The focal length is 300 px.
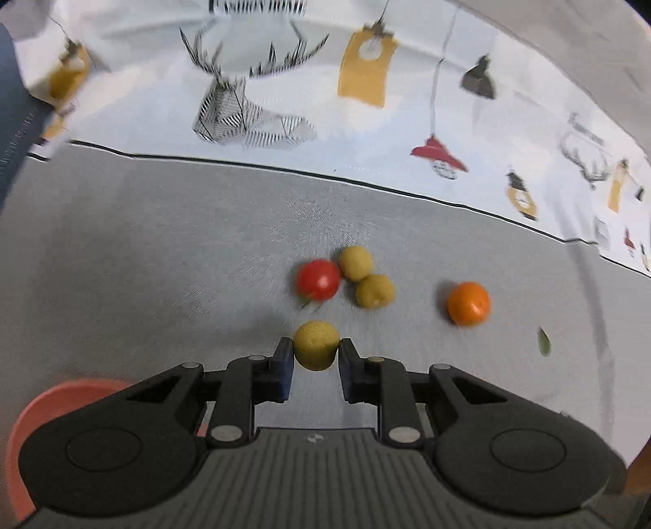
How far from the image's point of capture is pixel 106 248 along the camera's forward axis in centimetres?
19.4

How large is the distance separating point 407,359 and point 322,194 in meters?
0.155

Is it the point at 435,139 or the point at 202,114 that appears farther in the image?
the point at 435,139

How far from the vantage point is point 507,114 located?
337mm

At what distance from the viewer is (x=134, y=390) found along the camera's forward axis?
7.4cm

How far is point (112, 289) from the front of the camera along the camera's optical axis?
0.186m

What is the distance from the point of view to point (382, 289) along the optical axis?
216 mm

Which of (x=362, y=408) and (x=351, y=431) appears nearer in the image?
(x=351, y=431)

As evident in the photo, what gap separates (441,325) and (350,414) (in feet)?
0.347

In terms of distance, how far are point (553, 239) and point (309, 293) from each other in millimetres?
352

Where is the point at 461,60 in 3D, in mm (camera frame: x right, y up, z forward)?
(195, 288, 300)

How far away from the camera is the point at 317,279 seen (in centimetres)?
20.8

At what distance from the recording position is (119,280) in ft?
0.623

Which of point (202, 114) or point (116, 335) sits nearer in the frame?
point (116, 335)

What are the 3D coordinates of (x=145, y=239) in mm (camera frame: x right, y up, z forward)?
(-134, 25, 206)

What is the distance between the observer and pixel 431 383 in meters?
0.094

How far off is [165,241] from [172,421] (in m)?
0.182

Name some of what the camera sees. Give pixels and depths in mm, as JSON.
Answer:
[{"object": "small yellow-green fruit", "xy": [316, 345], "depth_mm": 134}, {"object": "green leaf", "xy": [543, 346], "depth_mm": 251}, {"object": "grey cloth", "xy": [163, 252], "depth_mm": 207}, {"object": "orange", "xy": [468, 303], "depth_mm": 221}, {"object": "red tomato", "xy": [317, 280], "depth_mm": 208}]
